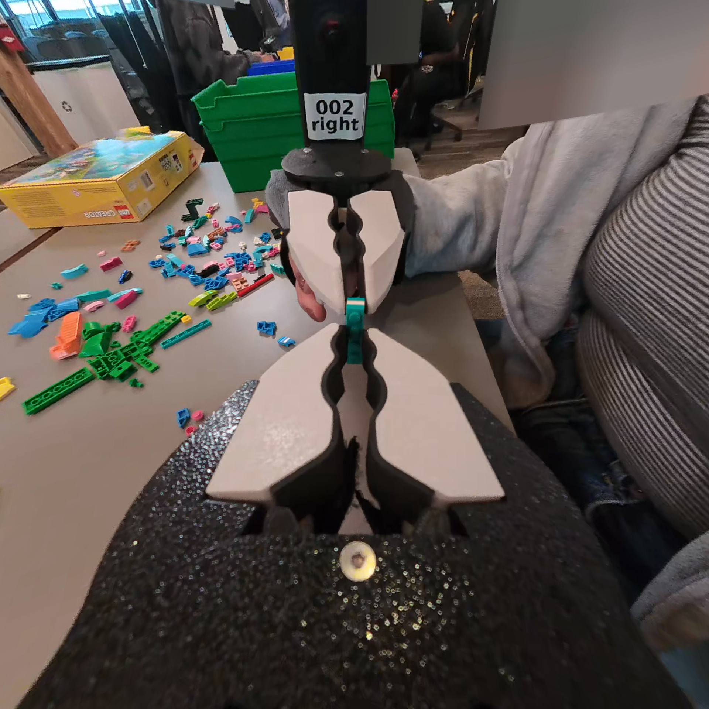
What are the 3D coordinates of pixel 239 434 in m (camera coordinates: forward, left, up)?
(0.076, 0.030, -0.021)

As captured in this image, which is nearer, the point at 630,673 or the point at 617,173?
the point at 630,673

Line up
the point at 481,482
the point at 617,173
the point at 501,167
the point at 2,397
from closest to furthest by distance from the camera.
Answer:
the point at 481,482, the point at 617,173, the point at 2,397, the point at 501,167

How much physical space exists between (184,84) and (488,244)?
6.805 ft

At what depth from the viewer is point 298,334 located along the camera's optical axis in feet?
0.911

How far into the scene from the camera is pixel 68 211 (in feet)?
1.491

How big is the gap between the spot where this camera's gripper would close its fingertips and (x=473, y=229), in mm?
237

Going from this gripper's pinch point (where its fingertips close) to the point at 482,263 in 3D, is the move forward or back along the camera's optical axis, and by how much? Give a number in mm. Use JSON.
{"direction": "forward", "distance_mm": 193}

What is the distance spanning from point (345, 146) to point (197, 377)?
214 millimetres

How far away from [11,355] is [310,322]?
0.288 metres

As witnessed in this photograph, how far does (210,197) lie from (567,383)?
0.593 m

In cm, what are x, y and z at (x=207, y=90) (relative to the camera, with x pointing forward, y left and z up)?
(47.9, 23.7, 42.6)

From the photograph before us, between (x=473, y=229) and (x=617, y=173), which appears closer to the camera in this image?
(x=617, y=173)

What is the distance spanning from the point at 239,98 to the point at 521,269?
1.471 feet

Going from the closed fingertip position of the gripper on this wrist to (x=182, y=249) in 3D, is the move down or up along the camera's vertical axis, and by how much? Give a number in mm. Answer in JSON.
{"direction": "up", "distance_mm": 132}

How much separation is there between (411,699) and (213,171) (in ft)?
2.520

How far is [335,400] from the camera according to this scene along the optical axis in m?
0.116

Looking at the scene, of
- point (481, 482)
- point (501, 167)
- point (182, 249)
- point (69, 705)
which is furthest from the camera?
point (182, 249)

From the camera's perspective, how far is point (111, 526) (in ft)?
0.587

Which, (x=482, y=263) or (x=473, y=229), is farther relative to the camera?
(x=482, y=263)

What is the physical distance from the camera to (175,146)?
55.9 centimetres

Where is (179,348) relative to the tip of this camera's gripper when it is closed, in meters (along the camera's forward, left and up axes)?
(0.132, 0.163, -0.004)

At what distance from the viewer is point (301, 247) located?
0.151 metres

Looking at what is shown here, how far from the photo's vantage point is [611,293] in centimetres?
22.6

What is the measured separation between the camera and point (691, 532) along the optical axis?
18.7 centimetres

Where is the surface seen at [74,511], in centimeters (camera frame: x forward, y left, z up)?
(18.6, 17.5, -9.8)

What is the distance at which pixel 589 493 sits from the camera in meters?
0.249
